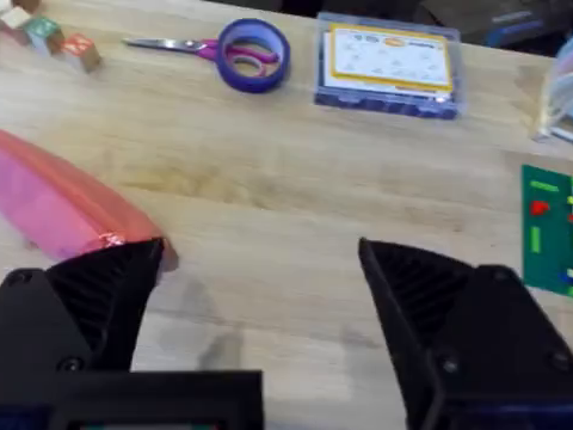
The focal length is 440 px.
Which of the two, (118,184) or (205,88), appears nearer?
(118,184)

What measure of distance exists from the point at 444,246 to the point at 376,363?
16.1 centimetres

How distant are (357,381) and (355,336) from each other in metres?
0.044

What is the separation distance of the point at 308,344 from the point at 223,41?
386 mm

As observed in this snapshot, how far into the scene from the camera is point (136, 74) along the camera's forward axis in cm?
55.9

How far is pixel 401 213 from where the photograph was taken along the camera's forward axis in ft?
1.744

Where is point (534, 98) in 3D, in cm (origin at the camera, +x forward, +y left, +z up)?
(63.6, -34.7, 16.4)

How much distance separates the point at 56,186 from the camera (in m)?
0.391

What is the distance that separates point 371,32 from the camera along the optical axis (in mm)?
592

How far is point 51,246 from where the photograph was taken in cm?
41.0

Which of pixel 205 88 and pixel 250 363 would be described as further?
pixel 205 88

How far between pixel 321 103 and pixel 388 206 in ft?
0.533

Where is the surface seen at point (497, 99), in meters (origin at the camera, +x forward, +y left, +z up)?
(0.626, -0.292, 0.161)

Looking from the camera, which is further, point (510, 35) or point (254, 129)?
point (510, 35)

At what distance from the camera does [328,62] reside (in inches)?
22.07

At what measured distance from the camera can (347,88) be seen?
0.552 meters

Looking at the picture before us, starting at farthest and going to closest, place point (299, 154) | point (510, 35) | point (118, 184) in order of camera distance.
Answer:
1. point (510, 35)
2. point (299, 154)
3. point (118, 184)

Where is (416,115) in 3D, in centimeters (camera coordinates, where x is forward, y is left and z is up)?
(59.1, -17.1, 13.3)

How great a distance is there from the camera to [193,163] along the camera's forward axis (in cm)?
51.9

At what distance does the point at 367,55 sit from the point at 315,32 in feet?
0.329

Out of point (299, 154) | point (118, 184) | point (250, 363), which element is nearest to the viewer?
point (250, 363)

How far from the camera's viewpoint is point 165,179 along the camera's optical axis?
0.505 metres

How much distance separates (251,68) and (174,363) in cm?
38.2
